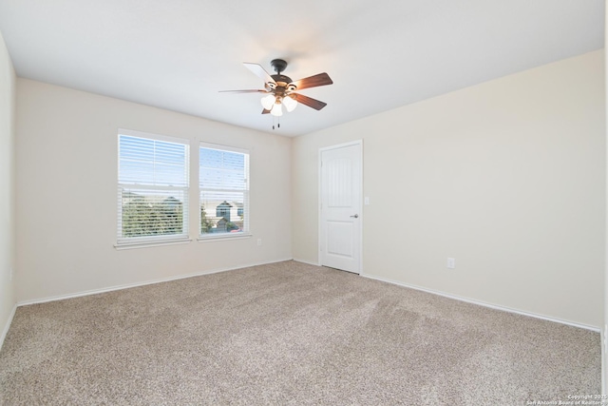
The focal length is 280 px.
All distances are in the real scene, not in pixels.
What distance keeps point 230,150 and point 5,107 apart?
265 centimetres

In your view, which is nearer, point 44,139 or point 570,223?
point 570,223

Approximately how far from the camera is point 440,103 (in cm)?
340

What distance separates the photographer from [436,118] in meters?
3.44

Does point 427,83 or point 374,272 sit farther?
point 374,272

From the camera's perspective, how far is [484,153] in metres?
3.05

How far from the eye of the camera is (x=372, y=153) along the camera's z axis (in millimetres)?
4133

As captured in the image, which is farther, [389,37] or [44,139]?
[44,139]

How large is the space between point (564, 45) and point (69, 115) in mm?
5049

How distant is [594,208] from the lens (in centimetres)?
242

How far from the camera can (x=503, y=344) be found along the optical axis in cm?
217

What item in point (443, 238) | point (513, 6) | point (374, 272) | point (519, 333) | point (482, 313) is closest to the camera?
point (513, 6)

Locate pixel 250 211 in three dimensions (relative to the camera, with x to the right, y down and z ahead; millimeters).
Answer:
(-959, 153, 4922)

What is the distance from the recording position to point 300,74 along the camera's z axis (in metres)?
2.88

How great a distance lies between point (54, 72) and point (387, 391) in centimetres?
413

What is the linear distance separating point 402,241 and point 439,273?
1.98 feet

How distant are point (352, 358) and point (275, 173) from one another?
3.79m

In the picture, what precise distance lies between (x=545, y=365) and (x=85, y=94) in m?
5.15

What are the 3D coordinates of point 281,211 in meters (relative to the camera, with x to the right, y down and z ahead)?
(-0.43, 0.17, 5.35)

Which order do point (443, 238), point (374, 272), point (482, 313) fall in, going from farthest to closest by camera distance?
1. point (374, 272)
2. point (443, 238)
3. point (482, 313)

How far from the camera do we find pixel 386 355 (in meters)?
2.03

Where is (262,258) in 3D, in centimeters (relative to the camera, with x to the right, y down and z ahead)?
(-76, 101, 507)

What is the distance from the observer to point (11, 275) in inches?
107
